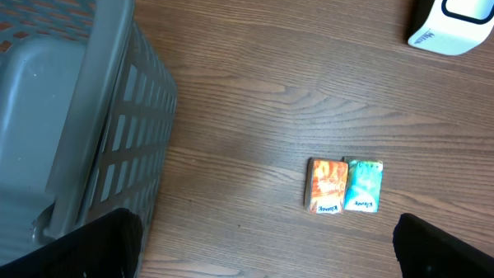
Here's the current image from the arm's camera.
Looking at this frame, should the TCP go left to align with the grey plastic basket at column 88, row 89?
yes
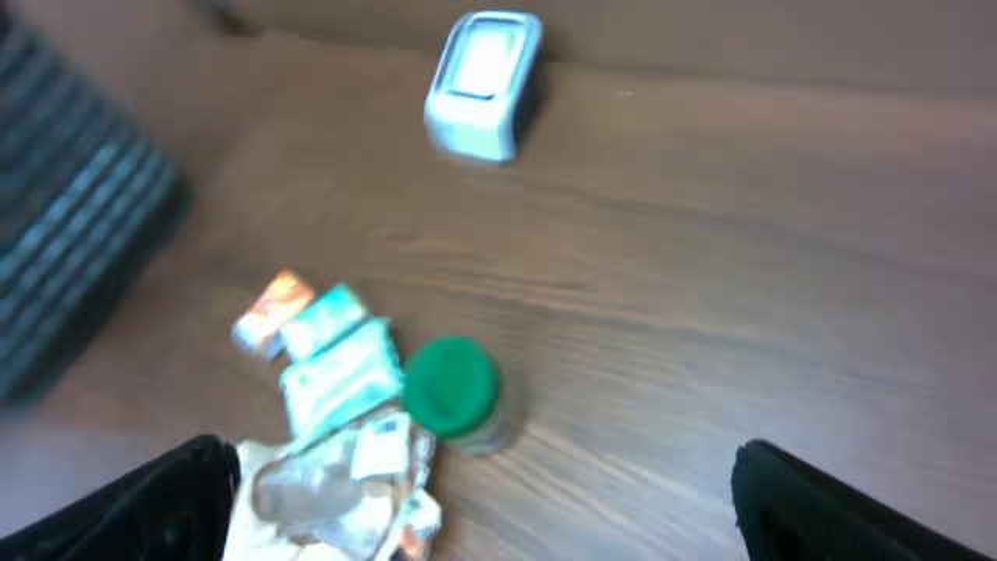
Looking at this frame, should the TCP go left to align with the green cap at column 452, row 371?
yes
